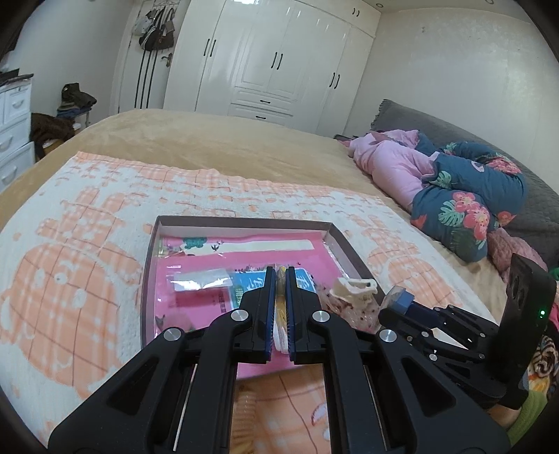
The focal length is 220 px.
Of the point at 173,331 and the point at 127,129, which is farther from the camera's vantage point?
the point at 127,129

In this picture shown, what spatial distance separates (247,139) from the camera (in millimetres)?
923

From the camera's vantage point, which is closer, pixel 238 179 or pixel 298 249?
pixel 298 249

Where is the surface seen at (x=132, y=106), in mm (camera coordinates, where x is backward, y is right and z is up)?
(-2179, -2063, 1631)

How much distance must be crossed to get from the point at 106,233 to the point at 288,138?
1153 millimetres

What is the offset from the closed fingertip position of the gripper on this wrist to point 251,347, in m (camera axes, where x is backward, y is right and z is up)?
(0.065, -0.010, -0.009)

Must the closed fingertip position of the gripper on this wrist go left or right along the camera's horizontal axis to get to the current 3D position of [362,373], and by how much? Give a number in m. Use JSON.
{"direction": "right", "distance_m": 0.025}

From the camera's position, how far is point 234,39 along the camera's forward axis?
1.720m

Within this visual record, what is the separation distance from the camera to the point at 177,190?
40.2 cm

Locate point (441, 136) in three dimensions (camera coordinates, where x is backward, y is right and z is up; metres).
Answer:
(-1.225, 1.269, 0.670)

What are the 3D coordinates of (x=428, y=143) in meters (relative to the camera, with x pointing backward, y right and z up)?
(-1.200, 1.077, 0.568)

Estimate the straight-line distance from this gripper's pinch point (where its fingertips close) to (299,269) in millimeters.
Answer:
196

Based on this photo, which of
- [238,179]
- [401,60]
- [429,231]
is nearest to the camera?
[238,179]

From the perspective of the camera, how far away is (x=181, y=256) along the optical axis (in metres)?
0.276

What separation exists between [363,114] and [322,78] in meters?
0.704

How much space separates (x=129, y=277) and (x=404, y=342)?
0.282m

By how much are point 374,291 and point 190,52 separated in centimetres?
266.6

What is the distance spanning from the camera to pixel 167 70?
2007mm

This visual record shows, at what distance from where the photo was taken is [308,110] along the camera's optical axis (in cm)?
247.0

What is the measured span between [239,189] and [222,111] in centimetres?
221.2

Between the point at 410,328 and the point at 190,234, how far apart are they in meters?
0.304

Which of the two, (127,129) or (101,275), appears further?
(127,129)

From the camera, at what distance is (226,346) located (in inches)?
2.45

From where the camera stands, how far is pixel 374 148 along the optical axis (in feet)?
3.040

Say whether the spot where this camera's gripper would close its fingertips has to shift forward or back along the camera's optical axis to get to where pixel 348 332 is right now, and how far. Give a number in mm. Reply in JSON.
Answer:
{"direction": "back", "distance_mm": 63}

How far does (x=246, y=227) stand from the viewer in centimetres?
33.9

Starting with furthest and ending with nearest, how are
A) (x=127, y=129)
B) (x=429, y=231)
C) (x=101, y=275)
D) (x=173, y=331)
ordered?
(x=127, y=129)
(x=429, y=231)
(x=101, y=275)
(x=173, y=331)
